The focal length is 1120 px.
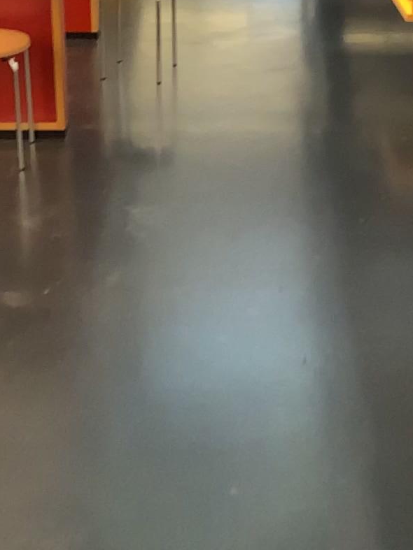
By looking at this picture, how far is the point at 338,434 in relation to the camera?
2.68 m

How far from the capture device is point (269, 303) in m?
3.21

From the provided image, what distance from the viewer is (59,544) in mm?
2351

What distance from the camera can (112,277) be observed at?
3350 mm

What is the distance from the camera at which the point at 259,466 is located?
2579 mm

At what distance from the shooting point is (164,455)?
2.61m

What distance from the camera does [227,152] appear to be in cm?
418

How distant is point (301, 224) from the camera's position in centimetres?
365

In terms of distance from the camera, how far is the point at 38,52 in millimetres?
4210
